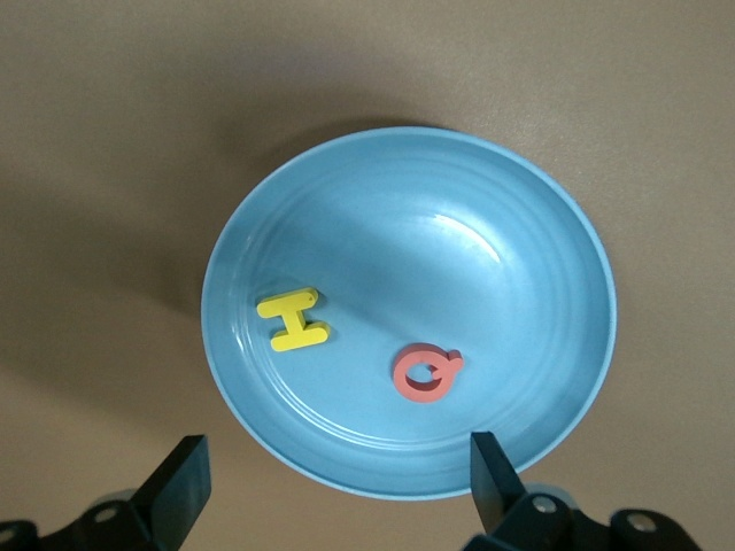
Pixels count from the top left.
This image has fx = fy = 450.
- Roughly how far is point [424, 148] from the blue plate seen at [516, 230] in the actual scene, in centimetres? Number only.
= 6.0
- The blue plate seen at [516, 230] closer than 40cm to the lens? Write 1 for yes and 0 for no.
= 1
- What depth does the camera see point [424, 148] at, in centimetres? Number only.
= 19.2
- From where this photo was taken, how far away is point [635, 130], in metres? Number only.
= 0.198
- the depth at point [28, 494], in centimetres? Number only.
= 29.6
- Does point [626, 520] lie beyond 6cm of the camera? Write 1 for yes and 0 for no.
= 1
